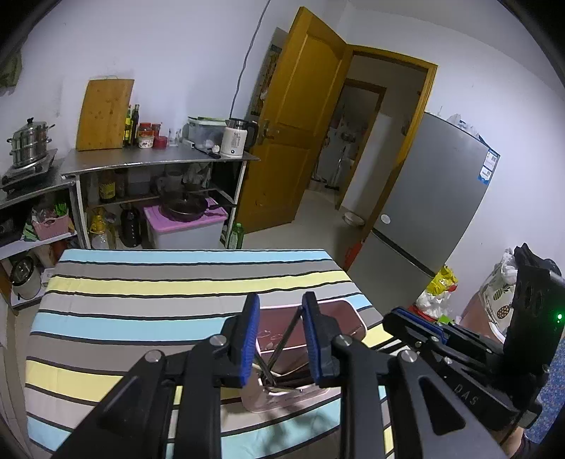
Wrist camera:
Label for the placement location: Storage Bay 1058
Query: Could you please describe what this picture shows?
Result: A black gripper with blue fingertips is positioned at an open pinkish container on a striped table, in a room with kitchenware on shelves, a grey fridge and an open wooden door.
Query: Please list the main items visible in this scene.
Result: Table, open container, fridge, door, shelves, cookware, gripper
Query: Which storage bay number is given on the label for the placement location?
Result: The label gives storage bay number 1058.
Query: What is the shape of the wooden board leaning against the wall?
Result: The wooden board is roughly rectangular.
Query: Which lies at a shorter distance from the camera: the yellow-brown door located at (300, 123) or the pink basket located at (360, 319)?
Result: pink basket
